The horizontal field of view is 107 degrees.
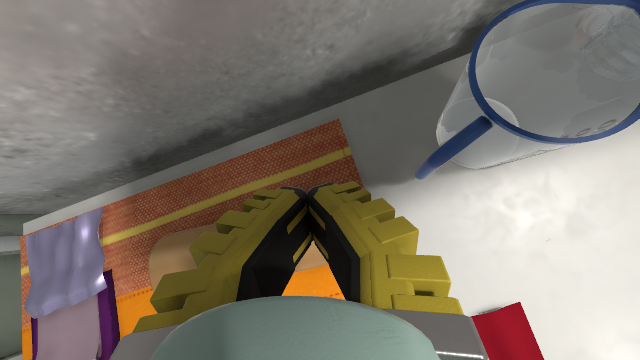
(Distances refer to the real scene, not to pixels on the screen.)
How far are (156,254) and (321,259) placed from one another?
0.18 meters

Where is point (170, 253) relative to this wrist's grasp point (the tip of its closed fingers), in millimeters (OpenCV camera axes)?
(-157, 59, 143)

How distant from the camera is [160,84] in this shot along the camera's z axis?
23.8 cm

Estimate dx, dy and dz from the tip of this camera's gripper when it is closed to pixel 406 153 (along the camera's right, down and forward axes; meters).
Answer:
(0.102, -0.050, 0.151)

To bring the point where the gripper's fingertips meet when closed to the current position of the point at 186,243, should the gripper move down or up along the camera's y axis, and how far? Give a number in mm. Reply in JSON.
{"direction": "down", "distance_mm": 48}

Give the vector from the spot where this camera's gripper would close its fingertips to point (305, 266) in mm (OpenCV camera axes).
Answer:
(-9, 62, 111)

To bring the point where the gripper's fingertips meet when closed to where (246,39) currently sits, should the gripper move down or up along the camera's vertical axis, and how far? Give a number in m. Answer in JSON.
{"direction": "up", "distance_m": 0.149}

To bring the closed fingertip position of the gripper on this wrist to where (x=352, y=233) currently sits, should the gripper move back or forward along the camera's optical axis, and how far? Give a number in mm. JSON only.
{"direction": "back", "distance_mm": 33}

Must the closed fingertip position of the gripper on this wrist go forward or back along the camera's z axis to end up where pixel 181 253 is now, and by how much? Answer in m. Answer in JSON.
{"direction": "forward", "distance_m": 0.140}

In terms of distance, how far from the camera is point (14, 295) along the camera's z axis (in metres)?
0.47

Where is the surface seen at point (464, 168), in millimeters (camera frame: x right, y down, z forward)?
(153, -12, 253)

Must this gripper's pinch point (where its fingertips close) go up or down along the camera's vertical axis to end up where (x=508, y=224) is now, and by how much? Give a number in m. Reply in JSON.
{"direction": "down", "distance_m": 0.023}

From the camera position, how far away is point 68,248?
0.34m

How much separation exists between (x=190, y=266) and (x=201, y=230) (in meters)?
0.04

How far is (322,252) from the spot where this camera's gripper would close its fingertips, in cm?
1.5

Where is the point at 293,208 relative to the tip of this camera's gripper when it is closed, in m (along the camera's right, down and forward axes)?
(-0.007, -0.008, -0.014)

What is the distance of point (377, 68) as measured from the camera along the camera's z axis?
0.32m

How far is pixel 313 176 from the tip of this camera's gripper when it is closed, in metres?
0.17

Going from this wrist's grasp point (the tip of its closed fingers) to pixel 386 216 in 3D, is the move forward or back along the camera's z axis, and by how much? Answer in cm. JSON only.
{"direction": "back", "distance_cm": 2.6}
